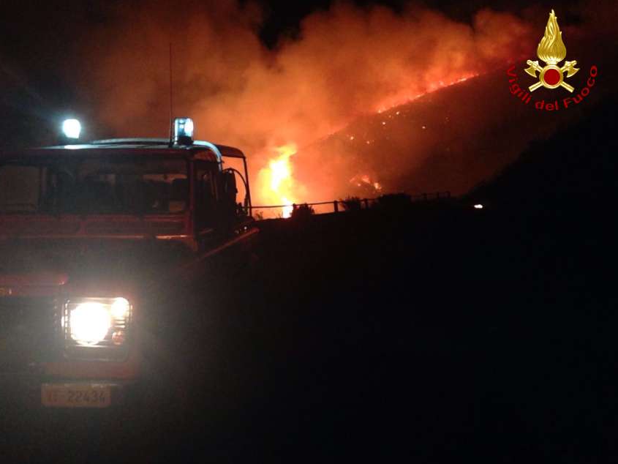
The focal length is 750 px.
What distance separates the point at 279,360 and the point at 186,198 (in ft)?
5.96

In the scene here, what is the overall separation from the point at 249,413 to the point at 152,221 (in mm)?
1772

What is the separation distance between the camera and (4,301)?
13.3 feet

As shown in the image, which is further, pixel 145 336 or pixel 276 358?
pixel 276 358

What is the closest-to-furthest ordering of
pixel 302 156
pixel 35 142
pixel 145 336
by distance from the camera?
pixel 145 336 → pixel 35 142 → pixel 302 156

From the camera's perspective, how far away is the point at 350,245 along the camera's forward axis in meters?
19.6

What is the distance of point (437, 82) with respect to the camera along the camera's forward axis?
171 ft

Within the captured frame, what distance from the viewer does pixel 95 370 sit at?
396 cm

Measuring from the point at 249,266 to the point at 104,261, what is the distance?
2.82 metres

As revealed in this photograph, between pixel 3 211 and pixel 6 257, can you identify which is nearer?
pixel 6 257

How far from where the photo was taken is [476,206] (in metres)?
25.0

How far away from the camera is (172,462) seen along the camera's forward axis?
14.0 ft

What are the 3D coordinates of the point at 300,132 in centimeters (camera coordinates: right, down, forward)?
(-47, -535, 4020)

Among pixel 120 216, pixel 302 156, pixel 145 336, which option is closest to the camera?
pixel 145 336

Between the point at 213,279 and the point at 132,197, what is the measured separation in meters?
1.38

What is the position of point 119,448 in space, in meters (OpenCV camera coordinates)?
(-1.09, 1.25, 4.29)

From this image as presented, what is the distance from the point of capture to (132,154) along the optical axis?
625 centimetres

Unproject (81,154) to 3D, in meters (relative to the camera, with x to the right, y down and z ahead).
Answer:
(-1.93, -0.65, 6.31)

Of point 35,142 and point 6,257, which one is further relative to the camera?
point 35,142

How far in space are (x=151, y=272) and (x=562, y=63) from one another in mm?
48410

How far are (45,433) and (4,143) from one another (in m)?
18.0

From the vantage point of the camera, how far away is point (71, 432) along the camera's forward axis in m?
4.12

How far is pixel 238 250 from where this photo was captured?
6878 millimetres
